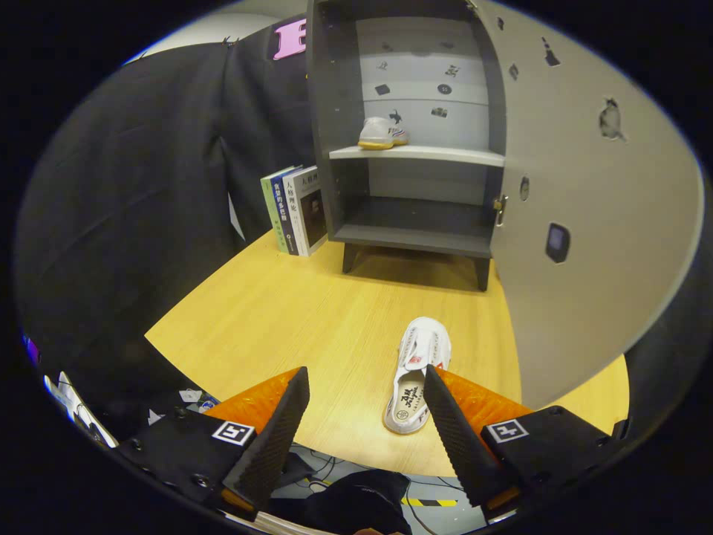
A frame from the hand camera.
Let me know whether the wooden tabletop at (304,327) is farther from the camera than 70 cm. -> nope
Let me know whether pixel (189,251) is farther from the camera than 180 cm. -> nope
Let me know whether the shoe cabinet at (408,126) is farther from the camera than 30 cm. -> yep
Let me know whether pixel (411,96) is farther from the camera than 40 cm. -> yep
